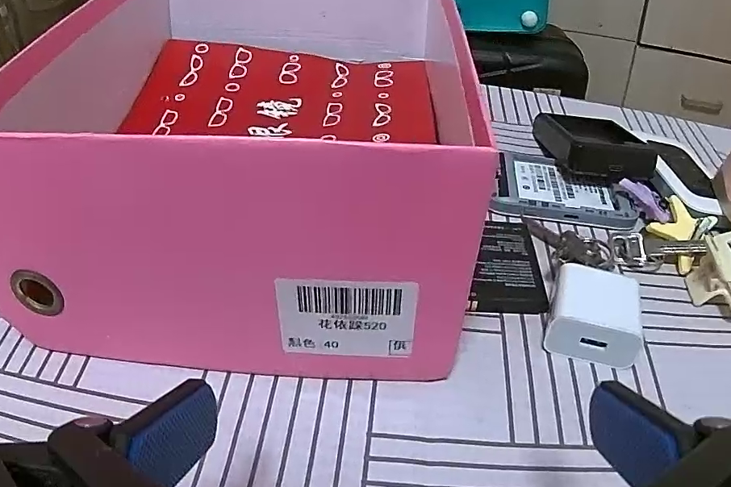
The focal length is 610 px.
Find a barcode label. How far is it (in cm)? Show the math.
Position in the image: (346, 317)
Edges: (278, 316), (414, 320)
Size in the image = sqrt((414 - 278)^2 + (320 - 316)^2) = 136 px
Real size ≈ 5.2 cm
Distance = focal length * real size / size in the image = 610 * 5.2 / 136 = 23.3 cm
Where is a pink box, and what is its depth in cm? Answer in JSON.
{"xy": [197, 240], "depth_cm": 20.4}
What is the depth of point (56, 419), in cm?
21.7
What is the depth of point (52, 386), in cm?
23.2
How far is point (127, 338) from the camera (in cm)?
23.9
